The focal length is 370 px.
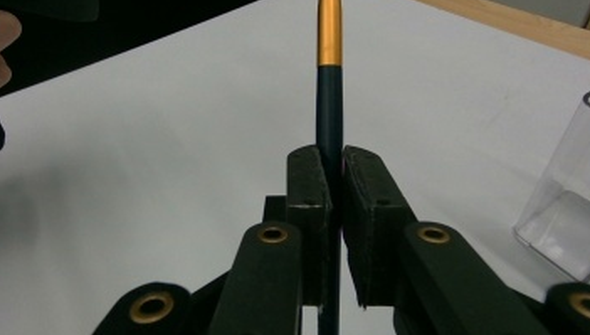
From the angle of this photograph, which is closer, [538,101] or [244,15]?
[538,101]

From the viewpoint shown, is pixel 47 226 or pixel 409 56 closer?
pixel 47 226

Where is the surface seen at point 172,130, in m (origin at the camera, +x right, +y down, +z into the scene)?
(-0.111, -0.034, 0.331)

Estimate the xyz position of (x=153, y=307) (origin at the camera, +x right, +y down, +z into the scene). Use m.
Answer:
(-0.022, 0.021, 0.057)

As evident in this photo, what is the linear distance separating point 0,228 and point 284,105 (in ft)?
0.792

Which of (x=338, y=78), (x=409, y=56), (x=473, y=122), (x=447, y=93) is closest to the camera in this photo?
(x=338, y=78)

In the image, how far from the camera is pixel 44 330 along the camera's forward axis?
21.5cm

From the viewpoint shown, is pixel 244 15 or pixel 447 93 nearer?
pixel 447 93

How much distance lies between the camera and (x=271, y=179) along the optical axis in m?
0.276

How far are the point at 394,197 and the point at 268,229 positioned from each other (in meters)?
0.027

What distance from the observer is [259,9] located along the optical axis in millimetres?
491

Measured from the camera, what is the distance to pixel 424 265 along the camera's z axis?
0.199ft

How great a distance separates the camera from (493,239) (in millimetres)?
220

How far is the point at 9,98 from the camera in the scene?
40.4 centimetres

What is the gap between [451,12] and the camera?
1.500 feet

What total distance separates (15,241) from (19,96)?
0.220 metres

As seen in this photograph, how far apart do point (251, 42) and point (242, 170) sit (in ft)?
0.681

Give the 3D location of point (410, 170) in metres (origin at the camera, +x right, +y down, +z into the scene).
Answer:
(0.085, 0.002, 0.265)

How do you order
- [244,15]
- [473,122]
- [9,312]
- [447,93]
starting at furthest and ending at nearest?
[244,15] → [447,93] → [473,122] → [9,312]

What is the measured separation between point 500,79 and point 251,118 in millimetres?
227

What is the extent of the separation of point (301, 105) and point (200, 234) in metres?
0.151

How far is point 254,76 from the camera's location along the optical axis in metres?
0.377

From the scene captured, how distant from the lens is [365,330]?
0.194m
